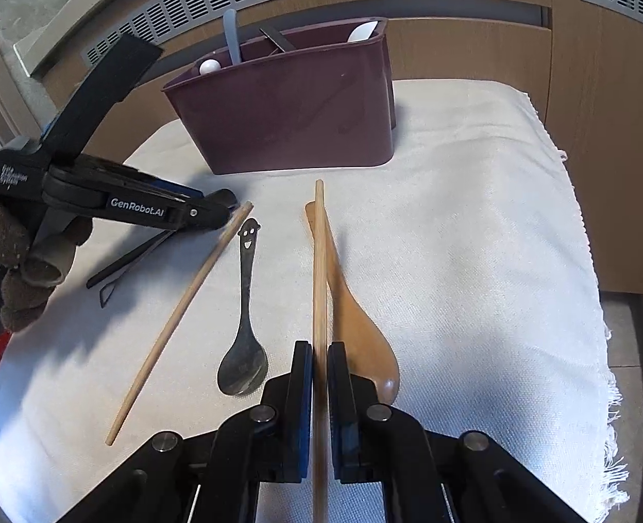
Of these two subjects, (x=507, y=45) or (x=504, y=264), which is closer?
(x=504, y=264)

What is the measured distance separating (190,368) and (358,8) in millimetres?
402

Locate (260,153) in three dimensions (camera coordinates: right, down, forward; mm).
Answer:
(-52, -93, 259)

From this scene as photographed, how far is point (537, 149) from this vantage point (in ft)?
0.662

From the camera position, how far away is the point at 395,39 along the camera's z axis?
305 mm

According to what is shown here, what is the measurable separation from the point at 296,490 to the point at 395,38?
42.6cm

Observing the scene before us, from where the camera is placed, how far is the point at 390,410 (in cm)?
7.9

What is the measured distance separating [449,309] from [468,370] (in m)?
0.033

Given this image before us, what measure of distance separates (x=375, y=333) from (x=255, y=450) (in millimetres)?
89

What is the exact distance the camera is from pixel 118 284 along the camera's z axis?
0.231 metres

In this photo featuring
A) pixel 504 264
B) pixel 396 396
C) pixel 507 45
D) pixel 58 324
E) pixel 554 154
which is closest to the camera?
pixel 396 396

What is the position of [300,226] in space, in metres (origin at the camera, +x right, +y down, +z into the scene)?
(-0.015, -0.024, 0.218)

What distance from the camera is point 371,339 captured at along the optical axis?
0.142 meters

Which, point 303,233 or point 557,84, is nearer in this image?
point 303,233

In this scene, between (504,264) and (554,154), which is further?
(554,154)

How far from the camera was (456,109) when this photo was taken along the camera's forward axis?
26.6cm

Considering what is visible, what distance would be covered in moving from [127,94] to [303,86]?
0.384 feet

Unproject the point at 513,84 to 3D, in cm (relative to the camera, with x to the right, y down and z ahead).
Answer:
(23.9, -22.0, 29.5)

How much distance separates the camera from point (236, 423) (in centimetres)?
7.3

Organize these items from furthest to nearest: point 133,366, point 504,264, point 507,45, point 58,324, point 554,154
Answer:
point 507,45, point 58,324, point 554,154, point 133,366, point 504,264

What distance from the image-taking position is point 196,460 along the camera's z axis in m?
0.064

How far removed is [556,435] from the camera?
0.093 meters
